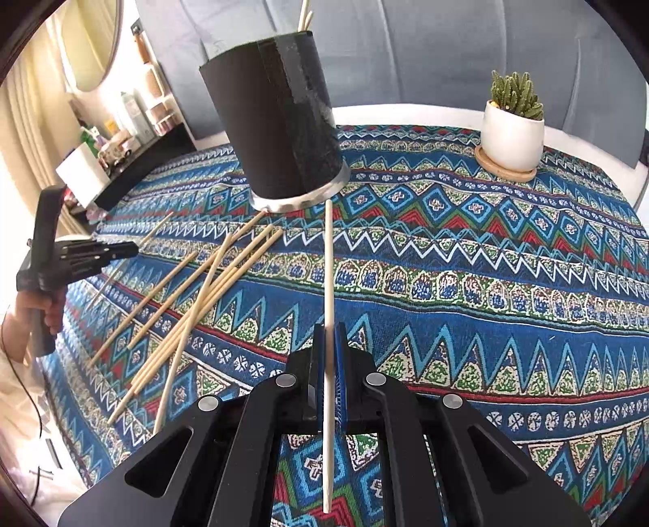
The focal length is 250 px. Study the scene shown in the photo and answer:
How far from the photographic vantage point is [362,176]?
0.249m

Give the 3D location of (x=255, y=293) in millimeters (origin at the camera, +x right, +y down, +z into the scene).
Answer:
(-51, 17, 181)

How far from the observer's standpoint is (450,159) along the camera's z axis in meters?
0.236

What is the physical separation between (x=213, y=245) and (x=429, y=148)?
273 mm

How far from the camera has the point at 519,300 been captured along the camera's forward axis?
128mm

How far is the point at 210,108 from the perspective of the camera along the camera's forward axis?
495 mm

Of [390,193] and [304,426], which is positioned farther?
[390,193]

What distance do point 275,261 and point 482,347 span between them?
161mm

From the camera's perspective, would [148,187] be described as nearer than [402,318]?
No

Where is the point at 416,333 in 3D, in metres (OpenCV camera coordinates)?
(0.055, 0.037, 0.136)

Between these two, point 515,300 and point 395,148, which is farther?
point 395,148

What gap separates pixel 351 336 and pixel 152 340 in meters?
0.171

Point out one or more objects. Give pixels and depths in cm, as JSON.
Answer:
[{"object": "holder", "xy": [279, 121], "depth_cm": 17.4}]

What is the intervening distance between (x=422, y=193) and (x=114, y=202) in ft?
2.119

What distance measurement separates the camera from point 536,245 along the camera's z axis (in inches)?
5.82

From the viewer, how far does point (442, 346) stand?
12.7 cm

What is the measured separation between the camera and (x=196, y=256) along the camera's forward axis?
0.227 meters

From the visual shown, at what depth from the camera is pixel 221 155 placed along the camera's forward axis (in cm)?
40.6
